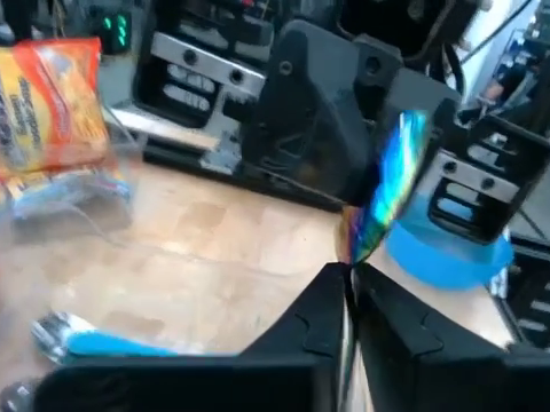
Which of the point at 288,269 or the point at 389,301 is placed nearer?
the point at 389,301

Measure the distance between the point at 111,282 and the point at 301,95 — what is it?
297 millimetres

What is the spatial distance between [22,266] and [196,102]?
291 mm

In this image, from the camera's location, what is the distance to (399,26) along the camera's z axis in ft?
0.531

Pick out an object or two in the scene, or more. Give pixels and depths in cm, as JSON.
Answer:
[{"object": "small foil packet", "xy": [384, 188], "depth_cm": 9.2}]

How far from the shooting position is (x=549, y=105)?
1.471 ft

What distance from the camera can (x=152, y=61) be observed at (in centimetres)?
15.9

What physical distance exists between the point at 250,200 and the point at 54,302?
283 millimetres

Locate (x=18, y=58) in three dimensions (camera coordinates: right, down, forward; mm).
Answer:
(-237, -137, 367)

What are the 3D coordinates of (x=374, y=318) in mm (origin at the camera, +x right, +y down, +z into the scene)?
(22, 24, 78)

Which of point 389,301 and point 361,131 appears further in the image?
point 361,131

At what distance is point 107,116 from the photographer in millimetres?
453

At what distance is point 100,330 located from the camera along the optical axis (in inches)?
12.34

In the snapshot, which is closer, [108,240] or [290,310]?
[290,310]

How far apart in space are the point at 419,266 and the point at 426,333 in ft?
1.352

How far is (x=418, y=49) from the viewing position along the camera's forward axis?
16.4cm

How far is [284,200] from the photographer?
57.3cm

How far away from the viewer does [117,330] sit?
1.040 ft
